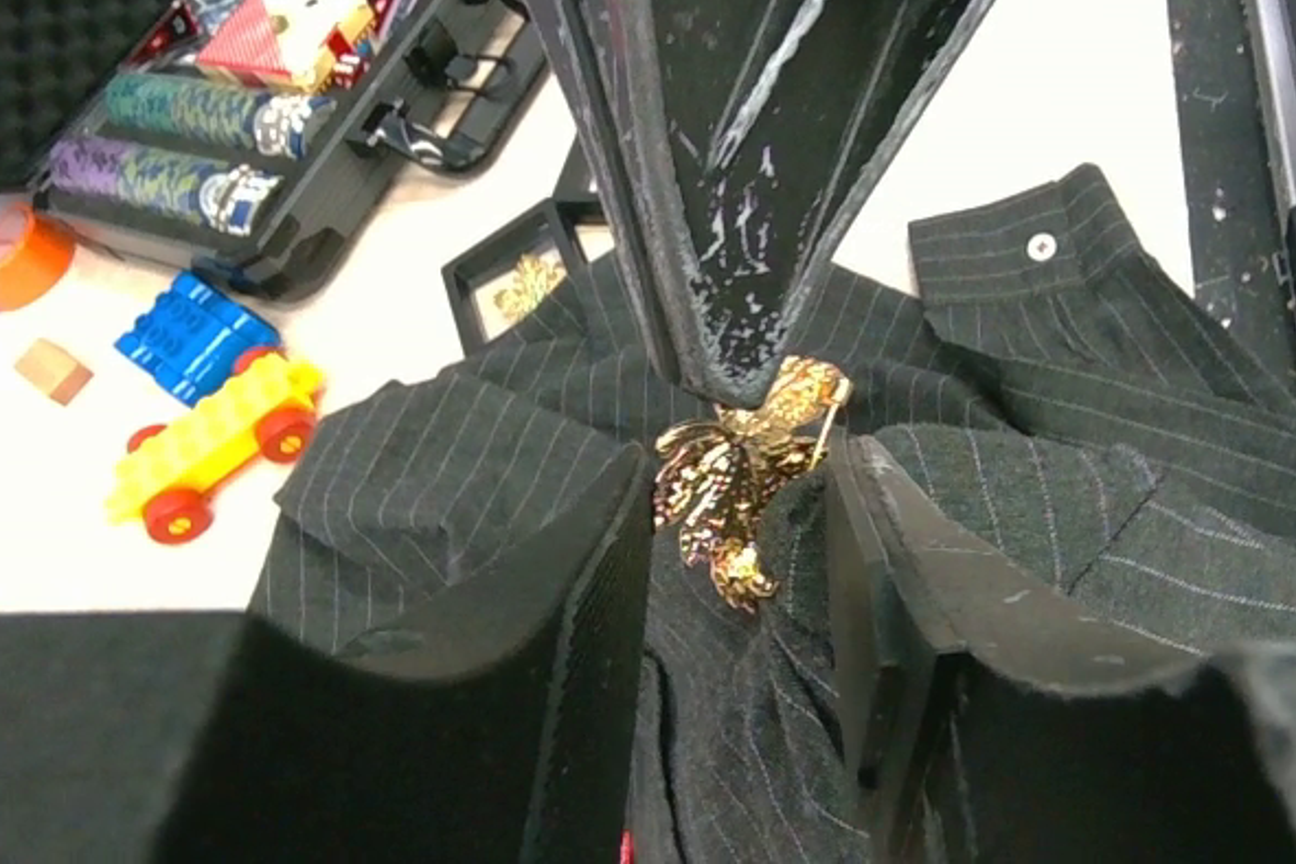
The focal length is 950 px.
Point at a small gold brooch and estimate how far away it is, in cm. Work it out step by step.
Pixel: (735, 481)
Endpoints: (657, 438), (785, 486)
Size in the image = sqrt((785 - 657)**2 + (486 - 438)**2) = 137 px
True size ~ 2.2 cm
Depth = focal length * true size / size in the image = 950 * 2.2 / 137 = 15.3 cm
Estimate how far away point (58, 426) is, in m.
0.533
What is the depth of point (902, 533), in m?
0.103
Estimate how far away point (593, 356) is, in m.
0.426
